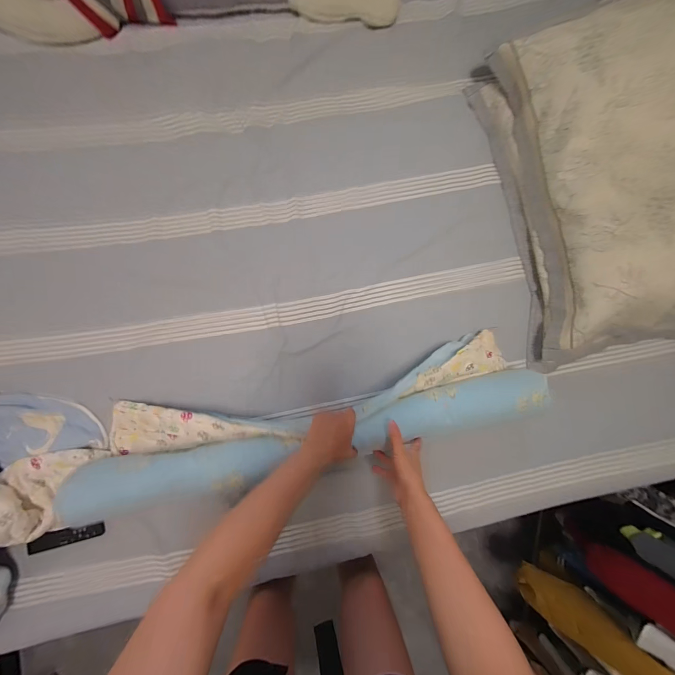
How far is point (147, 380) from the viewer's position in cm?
64.8

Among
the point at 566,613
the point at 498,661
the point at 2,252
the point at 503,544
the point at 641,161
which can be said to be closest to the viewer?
the point at 498,661

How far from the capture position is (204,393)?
655 millimetres

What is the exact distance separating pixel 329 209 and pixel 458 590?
70.2cm

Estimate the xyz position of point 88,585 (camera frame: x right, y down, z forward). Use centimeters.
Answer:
(-57.0, 56.7, 68.9)

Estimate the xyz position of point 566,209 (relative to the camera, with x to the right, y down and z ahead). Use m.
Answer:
(0.447, -0.250, 0.587)

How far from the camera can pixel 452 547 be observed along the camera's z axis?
0.390m

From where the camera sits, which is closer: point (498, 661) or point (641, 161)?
point (498, 661)

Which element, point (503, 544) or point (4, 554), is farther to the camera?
point (503, 544)

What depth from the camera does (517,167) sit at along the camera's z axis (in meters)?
0.673

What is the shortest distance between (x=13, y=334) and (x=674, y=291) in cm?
126.9

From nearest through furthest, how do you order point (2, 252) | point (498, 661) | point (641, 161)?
point (498, 661)
point (641, 161)
point (2, 252)

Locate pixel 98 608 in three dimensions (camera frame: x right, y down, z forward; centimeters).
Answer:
(-55.1, 62.6, 69.4)

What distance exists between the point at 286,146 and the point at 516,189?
1.790 feet

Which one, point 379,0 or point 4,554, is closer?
point 4,554

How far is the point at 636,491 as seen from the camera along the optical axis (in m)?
0.725

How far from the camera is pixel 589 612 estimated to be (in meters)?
0.641

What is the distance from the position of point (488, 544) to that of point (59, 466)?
123.5 cm

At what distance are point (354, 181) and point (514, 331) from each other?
529mm

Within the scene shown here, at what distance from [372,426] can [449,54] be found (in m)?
0.893

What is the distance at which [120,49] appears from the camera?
67.5 cm

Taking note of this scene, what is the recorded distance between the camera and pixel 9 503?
0.521 m

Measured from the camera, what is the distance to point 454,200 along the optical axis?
0.656 meters
